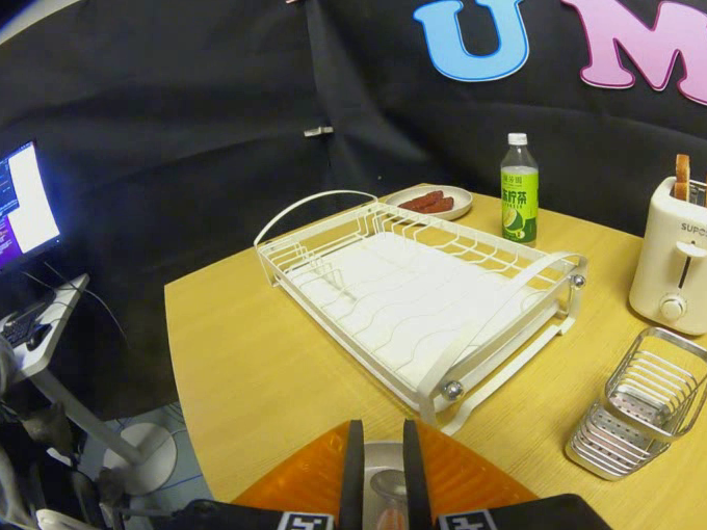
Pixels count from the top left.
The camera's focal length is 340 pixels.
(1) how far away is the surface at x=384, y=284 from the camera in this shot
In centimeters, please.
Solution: 46.4
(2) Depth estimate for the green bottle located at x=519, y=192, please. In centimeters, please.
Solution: 44.5
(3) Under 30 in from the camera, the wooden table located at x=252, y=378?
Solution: Yes.
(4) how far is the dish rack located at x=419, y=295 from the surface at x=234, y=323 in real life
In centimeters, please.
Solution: 28.3
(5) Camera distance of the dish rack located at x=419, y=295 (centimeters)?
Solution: 42.3
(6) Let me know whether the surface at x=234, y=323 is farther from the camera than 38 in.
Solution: No.
